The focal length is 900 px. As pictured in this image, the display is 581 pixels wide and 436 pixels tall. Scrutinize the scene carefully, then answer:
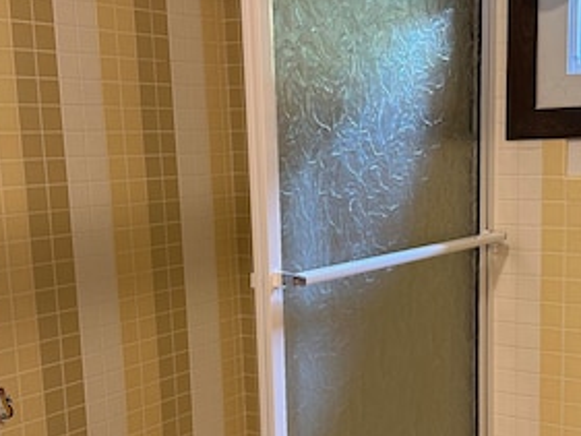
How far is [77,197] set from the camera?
2.16m

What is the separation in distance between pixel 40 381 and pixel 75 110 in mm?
628

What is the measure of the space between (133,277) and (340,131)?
86 cm

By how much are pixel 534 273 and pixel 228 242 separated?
90 cm

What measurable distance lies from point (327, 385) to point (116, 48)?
1053 millimetres

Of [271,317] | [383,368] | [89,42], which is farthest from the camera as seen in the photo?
[89,42]

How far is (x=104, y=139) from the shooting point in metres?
2.22

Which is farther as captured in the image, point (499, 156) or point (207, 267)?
point (207, 267)

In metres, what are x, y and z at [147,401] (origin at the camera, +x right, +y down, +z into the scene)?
(-0.37, 0.48, 2.33)

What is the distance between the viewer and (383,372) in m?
1.81

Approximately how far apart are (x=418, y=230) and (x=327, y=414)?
0.45 meters

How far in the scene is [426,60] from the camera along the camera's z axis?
1877 mm

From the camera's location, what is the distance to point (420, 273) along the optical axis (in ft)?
6.22

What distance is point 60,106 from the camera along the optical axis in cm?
213

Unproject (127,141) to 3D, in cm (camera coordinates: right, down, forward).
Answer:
(-40, -18, 227)

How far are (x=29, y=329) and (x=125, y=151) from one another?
0.50m

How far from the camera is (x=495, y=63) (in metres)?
2.05

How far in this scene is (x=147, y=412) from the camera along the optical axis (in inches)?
91.8

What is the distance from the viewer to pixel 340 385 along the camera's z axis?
5.53 feet

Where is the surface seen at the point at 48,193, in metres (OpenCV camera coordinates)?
(-0.54, -0.05, 2.10)

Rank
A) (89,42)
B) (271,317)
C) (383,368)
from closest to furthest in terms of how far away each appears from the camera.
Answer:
1. (271,317)
2. (383,368)
3. (89,42)

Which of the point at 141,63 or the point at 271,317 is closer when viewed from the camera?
the point at 271,317

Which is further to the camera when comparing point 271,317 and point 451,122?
point 451,122
